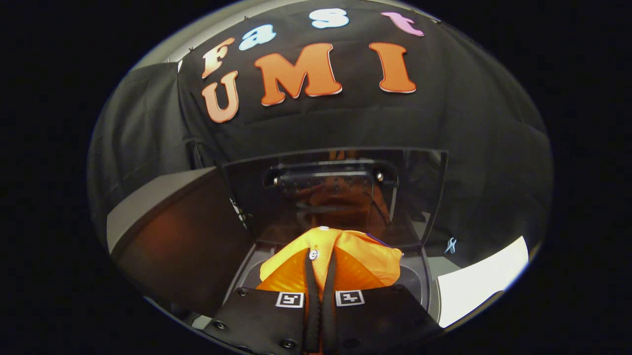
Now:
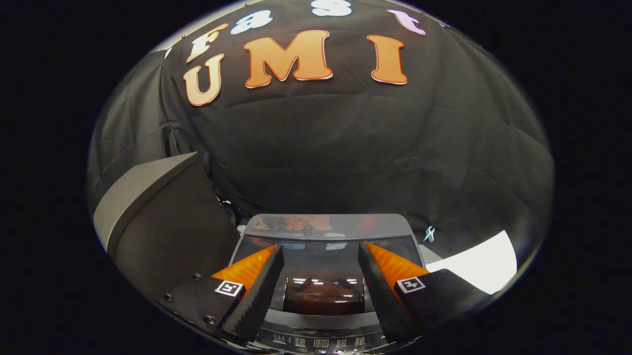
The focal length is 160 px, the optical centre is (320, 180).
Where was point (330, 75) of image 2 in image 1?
[339, 89]
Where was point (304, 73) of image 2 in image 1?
[315, 89]
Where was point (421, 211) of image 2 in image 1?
[444, 223]
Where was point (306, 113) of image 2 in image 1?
[322, 128]
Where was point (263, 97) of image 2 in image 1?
[280, 114]
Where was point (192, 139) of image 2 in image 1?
[216, 154]
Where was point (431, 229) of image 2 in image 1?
[453, 240]
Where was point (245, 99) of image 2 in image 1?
[263, 117]
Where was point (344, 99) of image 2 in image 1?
[357, 113]
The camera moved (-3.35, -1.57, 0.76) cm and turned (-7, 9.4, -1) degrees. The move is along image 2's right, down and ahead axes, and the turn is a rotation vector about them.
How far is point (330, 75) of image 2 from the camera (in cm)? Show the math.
Match in image 1: (339, 89)
Lens distortion: too large to triangulate
Depth ≈ 47.9 cm
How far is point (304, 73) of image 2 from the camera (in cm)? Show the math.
Match in image 1: (315, 89)
Lens distortion: too large to triangulate
Depth ≈ 48.0 cm
